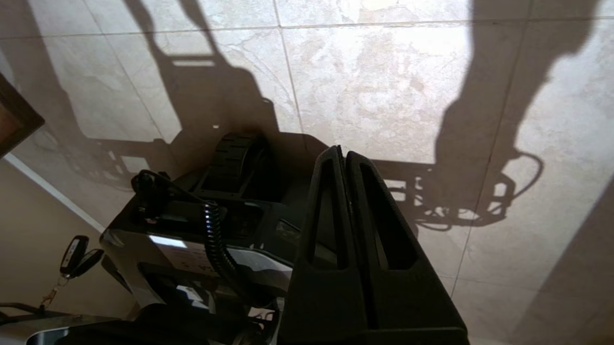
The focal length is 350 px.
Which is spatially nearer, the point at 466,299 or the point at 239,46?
the point at 239,46

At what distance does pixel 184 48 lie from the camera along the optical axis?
21.70 inches

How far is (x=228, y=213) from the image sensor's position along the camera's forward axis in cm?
48.5

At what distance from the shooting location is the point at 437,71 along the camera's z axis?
46.5cm

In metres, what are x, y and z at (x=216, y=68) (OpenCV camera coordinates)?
(-0.143, -0.164, 0.564)

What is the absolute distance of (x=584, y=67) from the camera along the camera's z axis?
0.409 metres

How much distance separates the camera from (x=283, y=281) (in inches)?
18.49

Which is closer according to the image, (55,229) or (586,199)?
(586,199)

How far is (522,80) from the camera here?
17.37 inches

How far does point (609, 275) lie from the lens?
66.0cm

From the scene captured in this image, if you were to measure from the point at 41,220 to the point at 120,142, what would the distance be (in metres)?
0.442

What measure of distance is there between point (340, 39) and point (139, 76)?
366 millimetres

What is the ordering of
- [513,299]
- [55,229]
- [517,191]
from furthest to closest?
[55,229]
[513,299]
[517,191]

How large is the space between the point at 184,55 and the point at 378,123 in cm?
32.2

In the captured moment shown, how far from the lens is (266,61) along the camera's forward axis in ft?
1.730

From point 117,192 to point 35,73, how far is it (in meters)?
0.350

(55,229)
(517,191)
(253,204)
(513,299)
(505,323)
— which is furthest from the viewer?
(55,229)

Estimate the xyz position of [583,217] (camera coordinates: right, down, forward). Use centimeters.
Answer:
(46.9, 7.6, 57.3)

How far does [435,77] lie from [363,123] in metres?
0.131

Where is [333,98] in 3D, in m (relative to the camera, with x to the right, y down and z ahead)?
(0.041, -0.113, 0.541)

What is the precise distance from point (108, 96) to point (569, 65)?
74.4 cm

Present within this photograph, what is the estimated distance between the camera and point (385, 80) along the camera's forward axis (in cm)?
49.6

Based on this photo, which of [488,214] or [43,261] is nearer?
[488,214]
